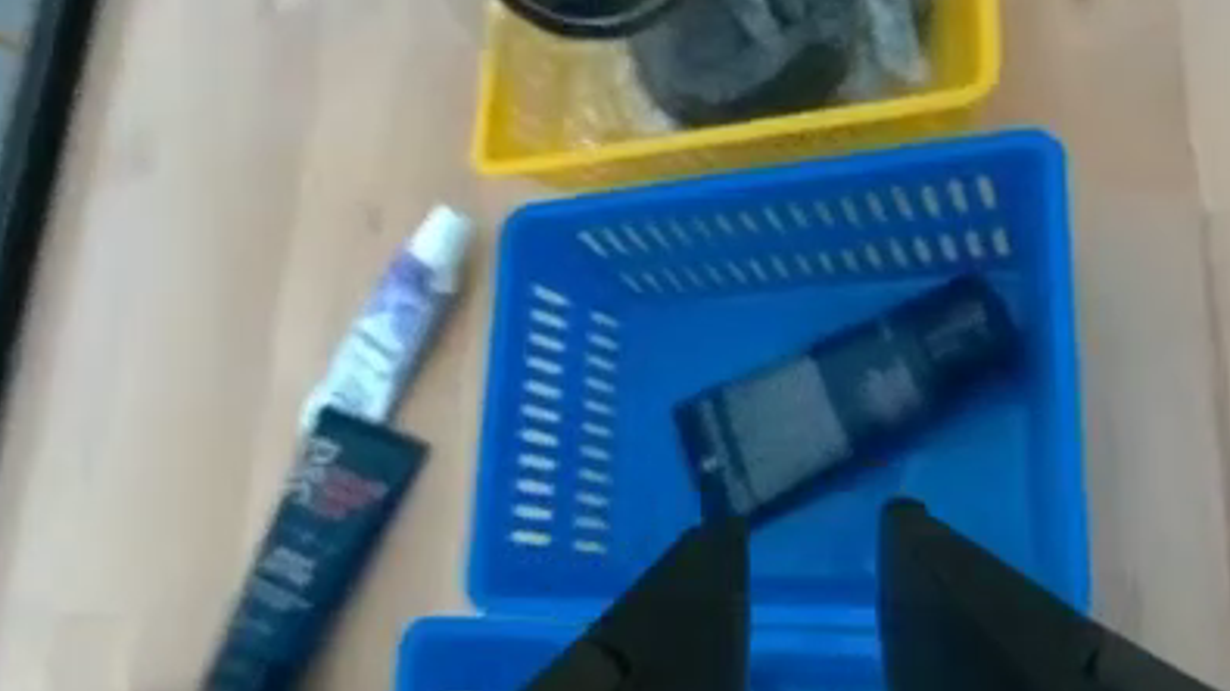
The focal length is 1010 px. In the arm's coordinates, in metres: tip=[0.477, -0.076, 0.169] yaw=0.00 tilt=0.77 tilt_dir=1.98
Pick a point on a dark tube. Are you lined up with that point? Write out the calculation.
Dark tube: at (851, 393)
Spot straight below the gripper: (989, 648)
Error right in the picture ≈ -0.027 m
Error up in the picture ≈ 0.065 m
Picture right, in the arm's axes = (cos(yaw), sin(yaw)) = (cos(0.00), sin(0.00)) = (1.000, 0.000)
Picture up, in the arm's axes = (-sin(yaw), cos(yaw)) = (0.000, 1.000)
Move = error right · picture right + error up · picture up = -0.027 · (1.000, 0.000) + 0.065 · (0.000, 1.000) = (-0.027, 0.065) m
New position = tip + move = (0.477, -0.076) + (-0.027, 0.065) = (0.450, -0.011) m
Length of the move = √((-0.027)² + 0.065²) = 0.070 m
Lined up (within 0.02 m)? 0.070 ≥ 0.02, so no
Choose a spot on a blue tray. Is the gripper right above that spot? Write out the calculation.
Blue tray: at (1016, 465)
Spot straight below the gripper: (989, 648)
Error right in the picture ≈ 0.011 m
Error up in the picture ≈ 0.046 m
Picture right, in the arm's axes = (cos(yaw), sin(yaw)) = (cos(0.00), sin(0.00)) = (1.000, 0.000)
Picture up, in the arm's axes = (-sin(yaw), cos(yaw)) = (0.000, 1.000)
Move = error right · picture right + error up · picture up = 0.011 · (1.000, 0.000) + 0.046 · (0.000, 1.000) = (0.011, 0.046) m
New position = tip + move = (0.477, -0.076) + (0.011, 0.046) = (0.488, -0.030) m
Length of the move = √(0.011² + 0.046²) = 0.047 m
Lined up (within 0.02 m)? 0.047 ≥ 0.02, so no
